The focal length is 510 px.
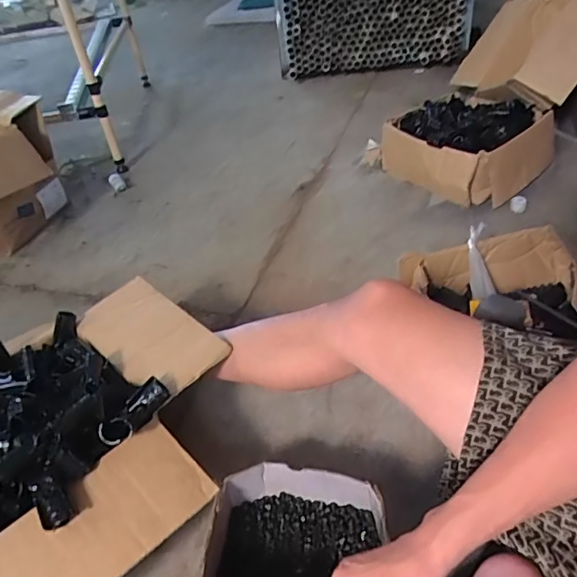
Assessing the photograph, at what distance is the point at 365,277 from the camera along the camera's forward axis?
1.09 meters

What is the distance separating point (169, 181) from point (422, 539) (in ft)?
4.08

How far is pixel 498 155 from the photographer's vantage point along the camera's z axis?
1176 millimetres

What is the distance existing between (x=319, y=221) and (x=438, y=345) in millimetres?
747

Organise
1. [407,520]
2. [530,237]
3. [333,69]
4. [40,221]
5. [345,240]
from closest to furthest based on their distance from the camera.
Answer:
[407,520] → [530,237] → [345,240] → [40,221] → [333,69]

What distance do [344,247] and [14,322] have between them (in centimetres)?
72.8

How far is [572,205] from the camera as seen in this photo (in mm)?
1172

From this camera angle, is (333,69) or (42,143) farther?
(333,69)

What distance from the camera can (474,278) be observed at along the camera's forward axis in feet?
2.97

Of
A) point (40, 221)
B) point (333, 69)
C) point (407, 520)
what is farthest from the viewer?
point (333, 69)

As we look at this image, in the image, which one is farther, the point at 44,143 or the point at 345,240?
the point at 44,143

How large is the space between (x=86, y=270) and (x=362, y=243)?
633 millimetres

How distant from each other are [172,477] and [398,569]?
30.6cm

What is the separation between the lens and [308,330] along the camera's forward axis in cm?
65.8

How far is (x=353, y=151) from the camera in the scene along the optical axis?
1.51 m

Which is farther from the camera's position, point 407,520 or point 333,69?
point 333,69

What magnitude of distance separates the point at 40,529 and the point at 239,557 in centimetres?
23.5

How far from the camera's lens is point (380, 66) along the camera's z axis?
2.01 m

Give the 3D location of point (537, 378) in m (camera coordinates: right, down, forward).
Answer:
(0.242, 0.087, 0.489)

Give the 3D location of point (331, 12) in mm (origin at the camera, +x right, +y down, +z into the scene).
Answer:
(161, -1027, 1935)

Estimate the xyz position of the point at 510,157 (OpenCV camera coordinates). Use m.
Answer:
(0.518, -0.304, 1.193)

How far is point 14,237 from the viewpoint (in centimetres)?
125.5

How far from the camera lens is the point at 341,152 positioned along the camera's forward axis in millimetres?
1523
